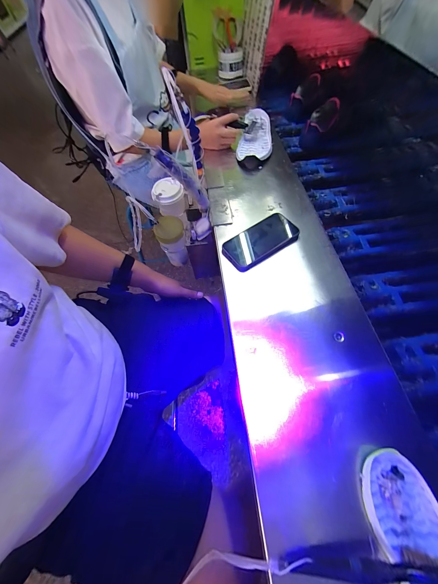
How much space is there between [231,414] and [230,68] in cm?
148.1

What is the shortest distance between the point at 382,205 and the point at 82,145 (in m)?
1.143

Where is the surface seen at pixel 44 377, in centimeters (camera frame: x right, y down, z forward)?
(-21.5, 10.5, 27.6)

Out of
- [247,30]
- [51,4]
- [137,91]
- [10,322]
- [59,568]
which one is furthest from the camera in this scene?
[247,30]

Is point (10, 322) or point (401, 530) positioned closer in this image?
point (10, 322)

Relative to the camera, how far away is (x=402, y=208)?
0.564 metres

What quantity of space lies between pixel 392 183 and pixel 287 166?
11.13 inches

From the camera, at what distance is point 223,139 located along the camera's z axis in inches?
25.85

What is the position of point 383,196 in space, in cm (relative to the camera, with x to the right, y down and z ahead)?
(42.7, -24.7, 58.0)

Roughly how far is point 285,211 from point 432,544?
21.94 inches

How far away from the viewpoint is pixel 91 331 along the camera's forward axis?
1.202ft

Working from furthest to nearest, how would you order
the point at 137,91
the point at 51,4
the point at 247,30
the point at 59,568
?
the point at 247,30
the point at 137,91
the point at 51,4
the point at 59,568

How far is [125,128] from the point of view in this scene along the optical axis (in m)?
0.616

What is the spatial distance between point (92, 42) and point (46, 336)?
0.667m

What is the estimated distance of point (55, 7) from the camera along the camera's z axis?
1.558 ft

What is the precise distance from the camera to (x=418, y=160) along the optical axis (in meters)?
0.613

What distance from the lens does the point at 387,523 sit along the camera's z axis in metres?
0.262

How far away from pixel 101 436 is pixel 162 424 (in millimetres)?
188

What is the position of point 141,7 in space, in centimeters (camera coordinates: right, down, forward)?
(-22.4, -81.9, 64.5)

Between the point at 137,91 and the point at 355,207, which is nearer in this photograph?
the point at 355,207

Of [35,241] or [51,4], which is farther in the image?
[51,4]

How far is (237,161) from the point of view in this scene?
0.654 meters

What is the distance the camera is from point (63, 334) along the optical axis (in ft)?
1.047
